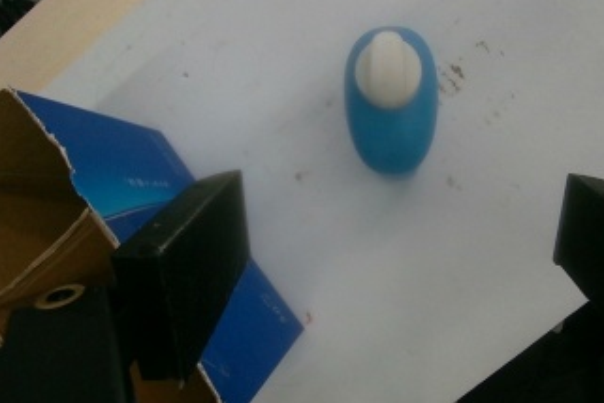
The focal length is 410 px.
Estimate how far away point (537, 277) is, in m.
0.368
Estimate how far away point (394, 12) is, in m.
0.388
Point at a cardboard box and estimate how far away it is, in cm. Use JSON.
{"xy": [74, 174], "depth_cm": 24.6}
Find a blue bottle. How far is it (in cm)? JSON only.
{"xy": [390, 70], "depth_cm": 19.4}
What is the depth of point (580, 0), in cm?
37.0
